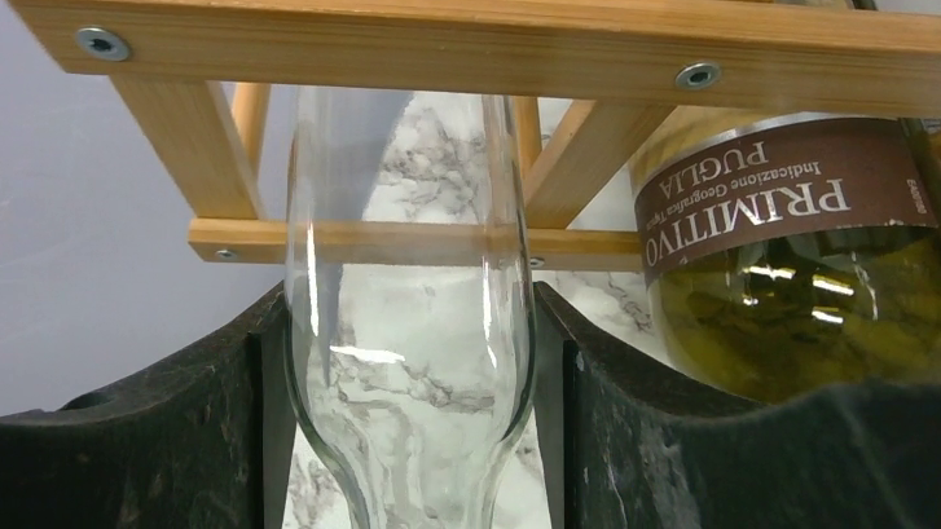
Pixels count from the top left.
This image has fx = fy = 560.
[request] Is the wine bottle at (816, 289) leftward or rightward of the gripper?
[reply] right
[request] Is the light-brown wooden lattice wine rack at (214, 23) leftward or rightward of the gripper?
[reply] left
